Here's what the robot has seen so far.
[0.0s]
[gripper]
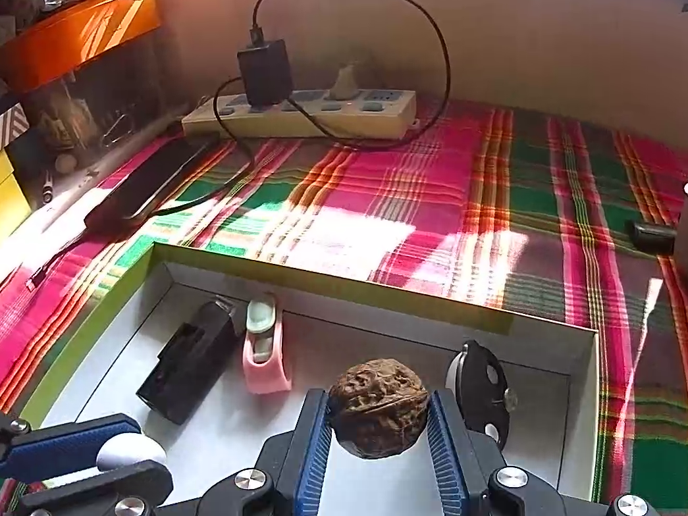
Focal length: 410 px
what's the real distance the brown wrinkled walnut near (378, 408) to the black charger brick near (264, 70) Just about 37.7 cm.
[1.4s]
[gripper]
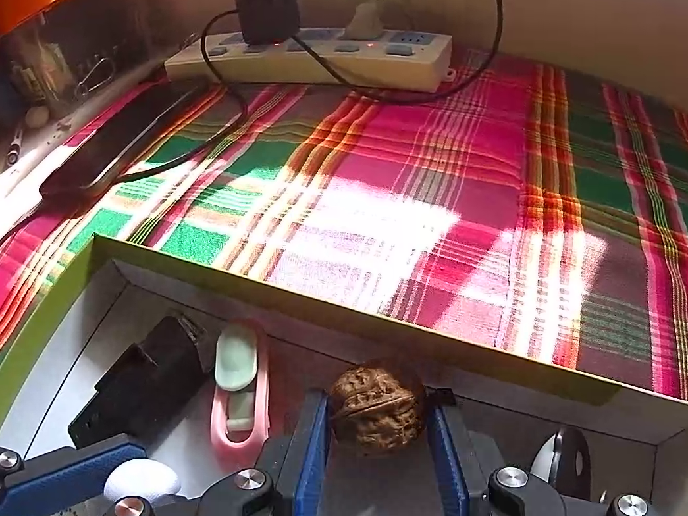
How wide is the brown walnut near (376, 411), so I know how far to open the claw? Roughly 2.8 cm.
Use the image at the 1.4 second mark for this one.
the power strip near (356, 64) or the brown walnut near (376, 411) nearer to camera That's the brown walnut.
